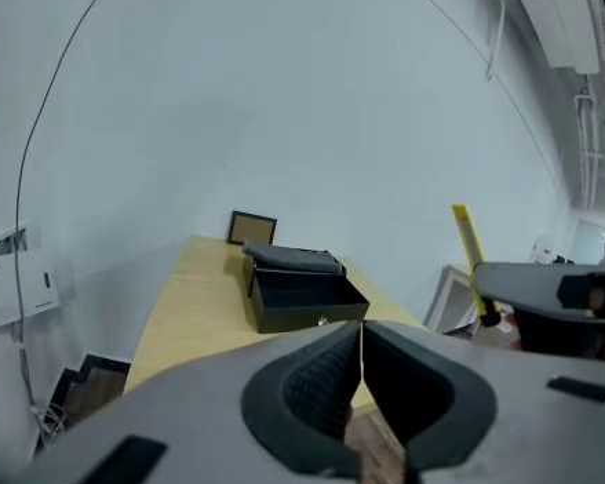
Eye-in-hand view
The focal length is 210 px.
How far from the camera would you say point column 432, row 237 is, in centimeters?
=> 101.2 centimeters.
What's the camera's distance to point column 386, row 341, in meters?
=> 0.084 meters.
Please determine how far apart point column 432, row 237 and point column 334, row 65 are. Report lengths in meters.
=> 0.987 meters.
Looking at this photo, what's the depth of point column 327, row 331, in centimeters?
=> 9.9 centimeters.
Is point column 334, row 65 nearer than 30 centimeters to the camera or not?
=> No.
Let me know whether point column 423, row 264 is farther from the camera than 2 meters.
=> No.
